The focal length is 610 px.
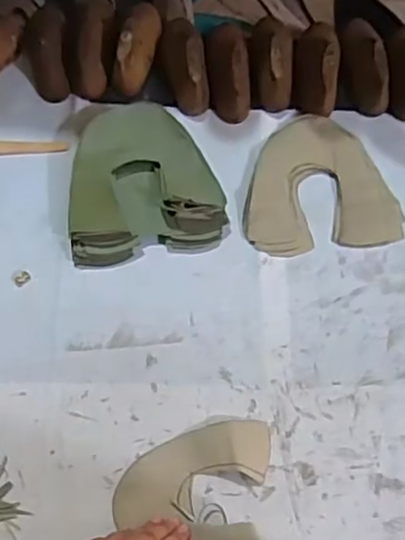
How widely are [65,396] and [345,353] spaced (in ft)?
0.969

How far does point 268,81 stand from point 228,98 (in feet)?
0.166

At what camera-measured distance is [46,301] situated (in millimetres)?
658

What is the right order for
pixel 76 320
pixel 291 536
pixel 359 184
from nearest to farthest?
1. pixel 291 536
2. pixel 76 320
3. pixel 359 184

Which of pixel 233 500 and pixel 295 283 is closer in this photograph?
pixel 233 500

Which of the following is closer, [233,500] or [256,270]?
[233,500]

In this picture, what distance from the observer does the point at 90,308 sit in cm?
65.4

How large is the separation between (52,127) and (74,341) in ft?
0.908

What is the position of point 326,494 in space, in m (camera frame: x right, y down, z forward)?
(0.121, 0.218, 0.570)

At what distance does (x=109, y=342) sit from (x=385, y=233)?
0.336 metres

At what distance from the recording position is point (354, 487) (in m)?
0.575

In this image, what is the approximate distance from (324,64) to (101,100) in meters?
0.267

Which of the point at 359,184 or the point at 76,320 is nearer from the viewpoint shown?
the point at 76,320

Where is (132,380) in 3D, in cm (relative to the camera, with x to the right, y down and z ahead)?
(-7.2, 11.5, 61.9)

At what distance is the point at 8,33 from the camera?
816 mm

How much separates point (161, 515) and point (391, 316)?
326 mm

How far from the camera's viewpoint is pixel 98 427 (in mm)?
592

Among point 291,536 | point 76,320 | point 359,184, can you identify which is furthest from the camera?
point 359,184

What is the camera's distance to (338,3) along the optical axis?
106.9cm

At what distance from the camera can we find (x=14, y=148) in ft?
2.480

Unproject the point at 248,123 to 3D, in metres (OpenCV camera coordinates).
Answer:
(0.054, -0.171, 0.795)

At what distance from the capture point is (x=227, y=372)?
631 mm

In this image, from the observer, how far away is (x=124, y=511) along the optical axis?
1.794ft
